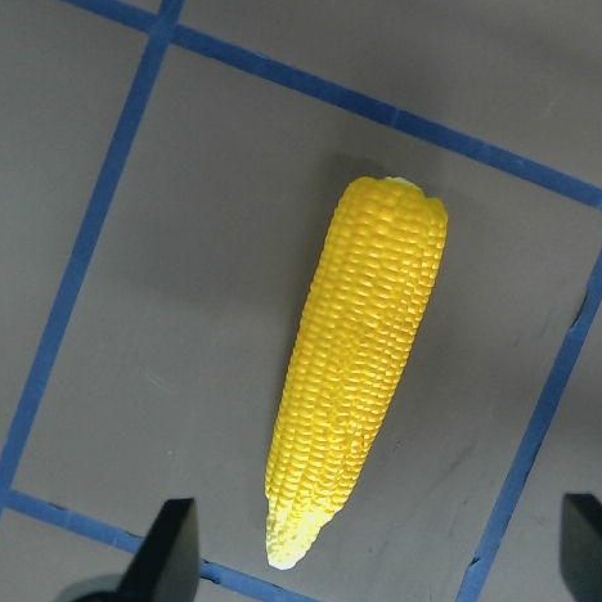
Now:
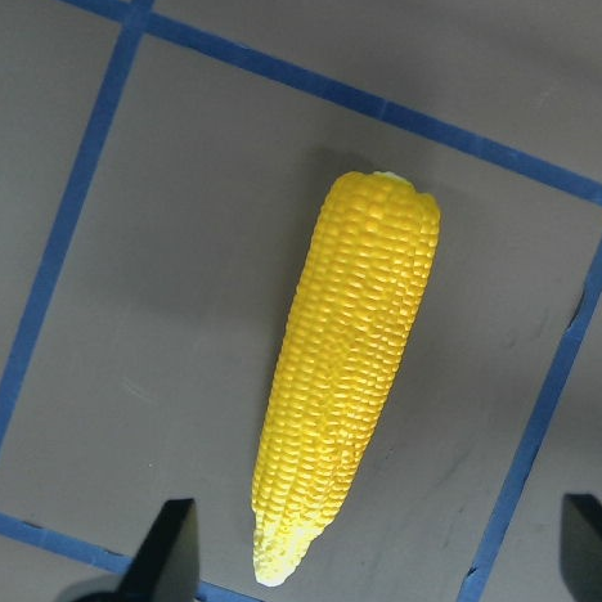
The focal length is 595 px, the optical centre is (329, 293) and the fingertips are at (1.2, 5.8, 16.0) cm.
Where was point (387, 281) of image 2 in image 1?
[396, 280]
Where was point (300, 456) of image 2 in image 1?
[311, 444]
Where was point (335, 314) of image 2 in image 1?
[346, 311]
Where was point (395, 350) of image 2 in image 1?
[403, 346]
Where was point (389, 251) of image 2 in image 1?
[398, 252]
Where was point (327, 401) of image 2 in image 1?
[338, 394]
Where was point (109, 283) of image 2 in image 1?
[134, 279]
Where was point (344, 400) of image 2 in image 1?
[354, 392]
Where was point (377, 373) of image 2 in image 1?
[385, 368]
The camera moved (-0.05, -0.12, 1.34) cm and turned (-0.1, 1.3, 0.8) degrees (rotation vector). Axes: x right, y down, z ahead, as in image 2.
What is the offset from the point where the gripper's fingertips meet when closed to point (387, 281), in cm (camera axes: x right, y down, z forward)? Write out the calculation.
Match in image 1: (396, 280)
Lens distortion: small
With the camera's turn undone = (396, 280) rotated by (0.1, -1.3, -0.8) degrees = (382, 278)
Disparity in x = 382 − 387 = -5 px, too small to triangulate
Depth ≈ 22.8 cm
Right of the camera = (x − centre x) × depth / focal length = (387 − 329) × 22.8 / 595 = 2.2 cm
Down from the camera = (y − centre y) × depth / focal length = (281 − 293) × 22.8 / 595 = -0.5 cm
From the fingertips = (right, down, depth) − fingertips = (2.2, -0.5, 22.8) − (1.2, 5.8, 16.0) = (1.0, -6.3, 6.8) cm
Between the fingers? no
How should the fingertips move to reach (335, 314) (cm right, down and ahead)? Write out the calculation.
Match in image 1: (346, 311)
Lens distortion: small
With the camera's turn undone = (346, 311) rotated by (0.1, -1.3, -0.8) degrees = (333, 310)
Disparity in y = 310 − 314 = -4 px, too small to triangulate
Depth ≈ 23.0 cm
Right of the camera = (x − centre x) × depth / focal length = (335 − 329) × 23.0 / 595 = 0.2 cm
Down from the camera = (y − centre y) × depth / focal length = (314 − 293) × 23.0 / 595 = 0.8 cm
From the fingertips = (right, down, depth) − fingertips = (0.2, 0.8, 23.0) − (1.2, 5.8, 16.0) = (-1.0, -5.0, 7.0) cm
Between the fingers? no
